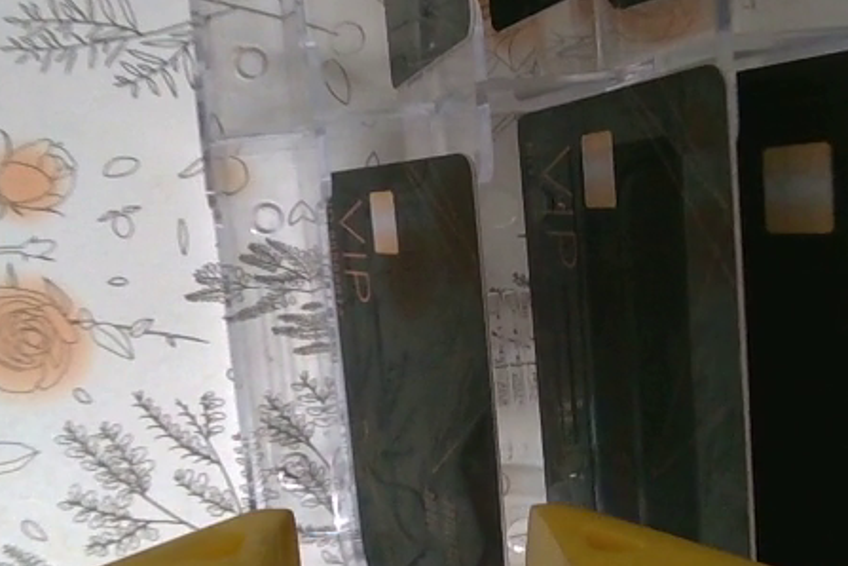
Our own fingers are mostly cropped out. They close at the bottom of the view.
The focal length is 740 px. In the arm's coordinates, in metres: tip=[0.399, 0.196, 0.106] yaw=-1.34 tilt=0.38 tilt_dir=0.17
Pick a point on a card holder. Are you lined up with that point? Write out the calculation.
Card holder: pixel (294, 392)
Where the gripper would land: (401, 383)
Gap right in the image: about -0.026 m
Gap up in the image: about -0.002 m
Image right, in the arm's axes = (cos(yaw), sin(yaw)) = (cos(-1.34), sin(-1.34)) = (0.229, -0.973)
Image up, in the arm's axes = (-sin(yaw), cos(yaw)) = (0.973, 0.229)
Move = gap right * image right + gap up * image up = -0.026 * (0.229, -0.973) + (-0.002) * (0.973, 0.229) = (-0.008, 0.025) m
New position = tip + move = (0.399, 0.196) + (-0.008, 0.025) = (0.391, 0.221) m
Distance to move = sqrt((-0.008)^2 + 0.025^2) = 0.026 m
Lined up (within 0.02 m)? 0.026 >= 0.02, so no
